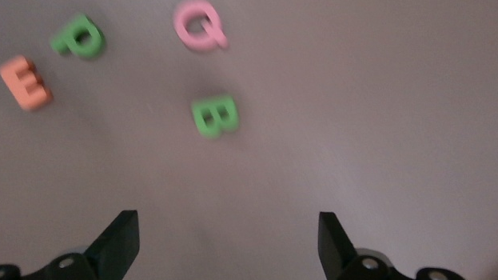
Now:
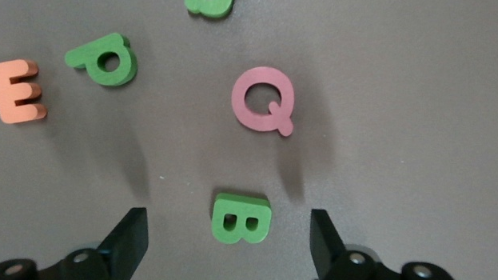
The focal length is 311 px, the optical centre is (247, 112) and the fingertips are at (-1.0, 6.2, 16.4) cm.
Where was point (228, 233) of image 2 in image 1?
[211, 129]
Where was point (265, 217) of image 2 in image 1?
[231, 106]
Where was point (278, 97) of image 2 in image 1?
[208, 19]
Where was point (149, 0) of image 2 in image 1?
out of view
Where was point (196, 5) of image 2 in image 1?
out of view
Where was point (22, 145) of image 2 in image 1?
[42, 126]
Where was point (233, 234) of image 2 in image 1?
[215, 128]
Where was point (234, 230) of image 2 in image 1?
[215, 125]
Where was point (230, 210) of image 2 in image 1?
[205, 109]
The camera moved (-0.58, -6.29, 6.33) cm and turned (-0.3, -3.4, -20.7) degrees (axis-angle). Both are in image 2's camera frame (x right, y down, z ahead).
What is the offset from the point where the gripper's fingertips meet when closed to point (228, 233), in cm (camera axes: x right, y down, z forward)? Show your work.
In image 1: (211, 129)
Lens distortion: small
Corrected for the turn = (211, 129) rotated by (0.3, 3.4, 20.7) degrees = (226, 117)
Shift in y = 117 − 233 = -116 px
Pixels from centre = 117 − 112 = 5 px
Depth = (focal length × move down − pixels from centre × move ahead) / shift = (311 × (-6.29) − 5 × 6.33) / (-116) = (-1956.19 − 31.65) / (-116) = -1987.84 / (-116) = 17.1 cm
Right of the camera = (x − centre x) × depth / focal length = (228 − 247) × 17.1 / 311 = -1.0 cm
Down from the camera = (y − centre y) × depth / focal length = (233 − 112) × 17.1 / 311 = 6.7 cm
From the fingertips = (right, down, depth) − fingertips = (-1.0, 6.7, 17.1) − (-1.0, 6.2, 16.4) = (0.0, 0.5, 0.7) cm
If I closed now, would that point be between the fingertips? maybe
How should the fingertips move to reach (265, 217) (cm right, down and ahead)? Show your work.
In image 1: (231, 106)
Lens distortion: small
Corrected for the turn = (231, 106) rotated by (0.3, 3.4, 20.7) degrees = (253, 102)
Shift in y = 102 − 217 = -115 px
Pixels from centre = 102 − 112 = -10 px
Depth = (focal length × move down − pixels from centre × move ahead) / shift = (311 × (-6.29) − (-10) × 6.33) / (-115) = (-1956.19 − (-63.3)) / (-115) = -1892.89 / (-115) = 16.5 cm
Right of the camera = (x − centre x) × depth / focal length = (265 − 247) × 16.5 / 311 = 1.0 cm
Down from the camera = (y − centre y) × depth / focal length = (217 − 112) × 16.5 / 311 = 5.6 cm
From the fingertips = (right, down, depth) − fingertips = (1.0, 5.6, 16.5) − (-1.0, 6.2, 16.4) = (2.0, -0.6, 0.1) cm
If I closed now, would that point be between the fingertips? yes
